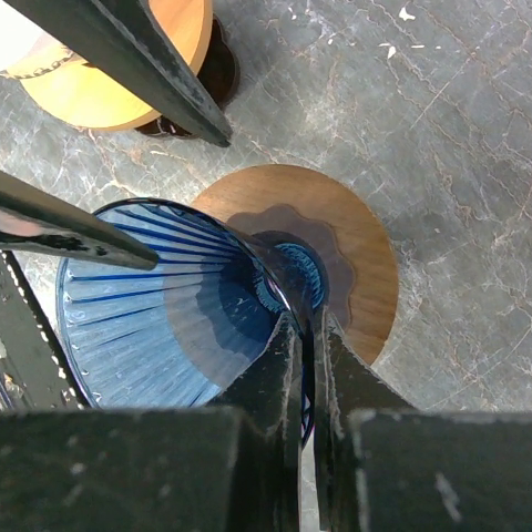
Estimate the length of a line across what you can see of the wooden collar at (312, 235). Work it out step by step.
Actual size ≈ 8.3 cm
Edges: (242, 170), (396, 312)
Size in pixels = √((396 - 242)² + (312 - 170)²) = 209 px
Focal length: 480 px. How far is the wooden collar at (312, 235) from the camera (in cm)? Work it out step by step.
Distance = focal length · actual size / size in pixels = 480 · 8.3 / 209 = 19.1 cm
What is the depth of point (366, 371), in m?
0.095
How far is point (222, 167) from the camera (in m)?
0.346
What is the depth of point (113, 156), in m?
0.363
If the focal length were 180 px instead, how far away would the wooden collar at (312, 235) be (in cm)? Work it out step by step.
Distance = focal length · actual size / size in pixels = 180 · 8.3 / 209 = 7.1 cm
